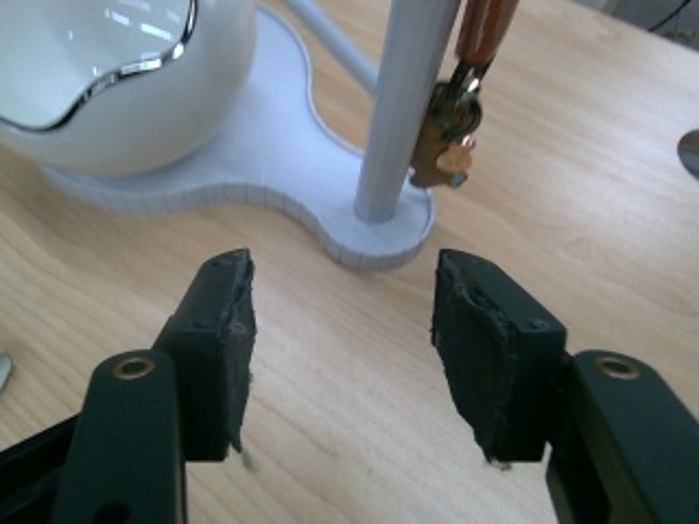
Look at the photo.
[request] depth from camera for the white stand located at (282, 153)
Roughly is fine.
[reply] Depth: 241 mm.
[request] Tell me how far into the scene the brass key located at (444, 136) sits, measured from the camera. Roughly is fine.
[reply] Roughly 192 mm from the viewpoint.
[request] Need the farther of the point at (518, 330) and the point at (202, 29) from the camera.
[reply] Looks like the point at (202, 29).
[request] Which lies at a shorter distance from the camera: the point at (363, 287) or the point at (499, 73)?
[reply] The point at (363, 287), by the look of it.
